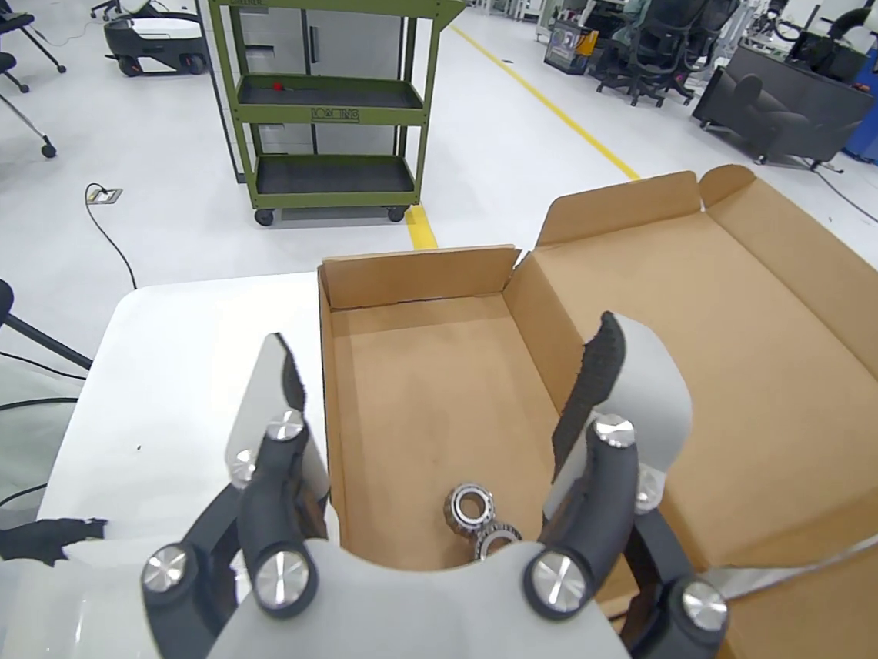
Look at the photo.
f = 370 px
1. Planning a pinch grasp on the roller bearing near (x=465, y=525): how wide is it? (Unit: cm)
Approx. 3.7 centimetres
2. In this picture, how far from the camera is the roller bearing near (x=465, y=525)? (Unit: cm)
Approx. 26.0 centimetres
